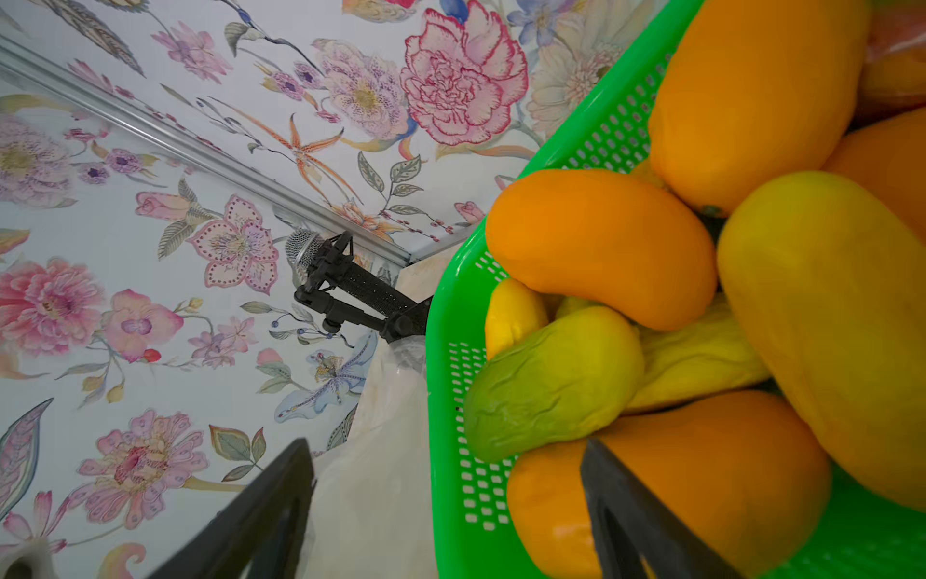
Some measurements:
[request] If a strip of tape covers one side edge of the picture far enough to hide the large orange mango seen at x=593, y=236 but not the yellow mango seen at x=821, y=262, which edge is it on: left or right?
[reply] Left
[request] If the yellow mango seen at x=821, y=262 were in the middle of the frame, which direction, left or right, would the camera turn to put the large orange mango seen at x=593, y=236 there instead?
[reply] Left
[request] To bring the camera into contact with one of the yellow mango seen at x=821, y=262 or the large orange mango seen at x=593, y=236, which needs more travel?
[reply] The large orange mango
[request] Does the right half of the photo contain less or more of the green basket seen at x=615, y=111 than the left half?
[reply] More
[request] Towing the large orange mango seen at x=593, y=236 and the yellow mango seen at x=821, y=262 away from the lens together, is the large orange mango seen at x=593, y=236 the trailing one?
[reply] No
